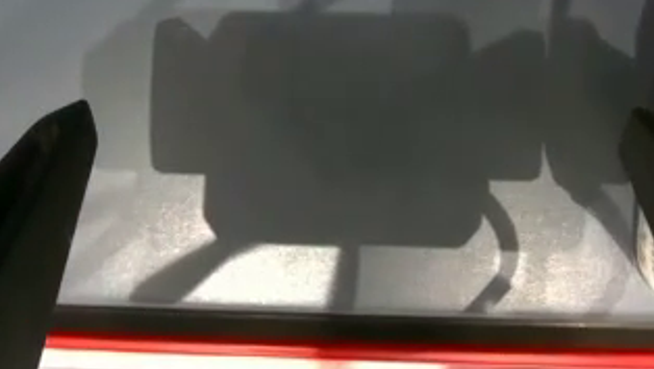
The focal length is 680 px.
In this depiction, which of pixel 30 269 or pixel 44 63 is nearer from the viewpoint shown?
pixel 30 269

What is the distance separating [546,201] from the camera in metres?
0.171

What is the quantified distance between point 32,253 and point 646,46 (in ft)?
0.465

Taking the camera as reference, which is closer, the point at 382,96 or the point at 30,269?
the point at 30,269

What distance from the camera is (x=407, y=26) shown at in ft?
0.540

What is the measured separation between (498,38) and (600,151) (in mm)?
37

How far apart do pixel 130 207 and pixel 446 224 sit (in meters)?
0.080

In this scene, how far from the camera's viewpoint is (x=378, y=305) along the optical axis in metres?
0.175

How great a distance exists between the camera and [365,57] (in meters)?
0.166

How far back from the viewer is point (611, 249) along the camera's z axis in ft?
0.564

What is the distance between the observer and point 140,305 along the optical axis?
0.177 metres

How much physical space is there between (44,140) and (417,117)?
88 mm

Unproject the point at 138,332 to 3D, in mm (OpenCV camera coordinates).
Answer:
(-49, 38, 178)

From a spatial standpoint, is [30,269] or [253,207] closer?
[30,269]

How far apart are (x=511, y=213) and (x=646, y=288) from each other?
0.039m

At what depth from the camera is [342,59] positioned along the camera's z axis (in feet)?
0.545

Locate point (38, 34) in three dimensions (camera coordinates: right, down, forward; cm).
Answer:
(-7.1, -3.7, 16.7)

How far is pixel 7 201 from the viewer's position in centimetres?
10.1

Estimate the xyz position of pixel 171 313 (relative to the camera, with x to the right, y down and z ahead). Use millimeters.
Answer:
(-40, 33, 178)

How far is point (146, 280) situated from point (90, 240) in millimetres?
17

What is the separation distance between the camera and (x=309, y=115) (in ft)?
0.553
